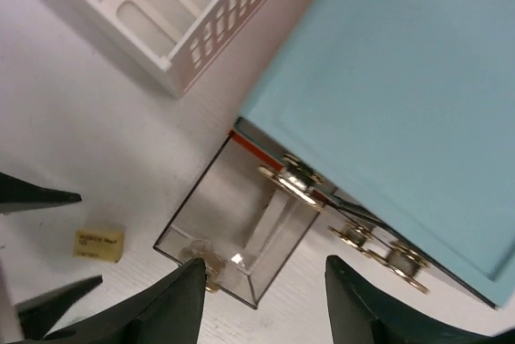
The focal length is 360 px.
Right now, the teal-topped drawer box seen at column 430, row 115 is 9.9 centimetres from the gripper tips.
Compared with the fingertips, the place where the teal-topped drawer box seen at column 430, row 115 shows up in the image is higher.
